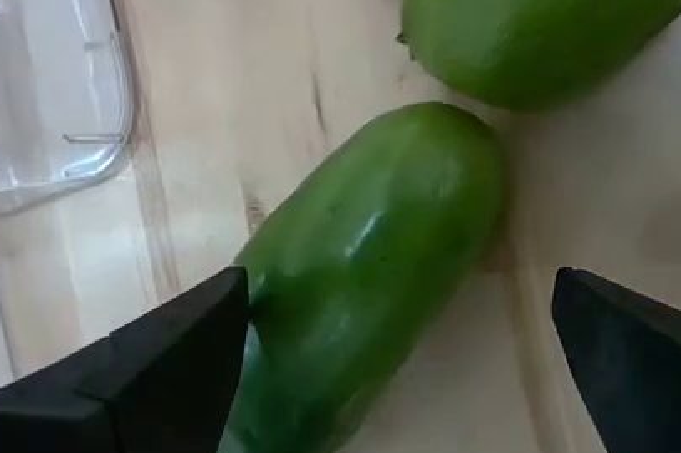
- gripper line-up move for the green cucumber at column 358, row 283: left 9 millimetres, up 3 millimetres
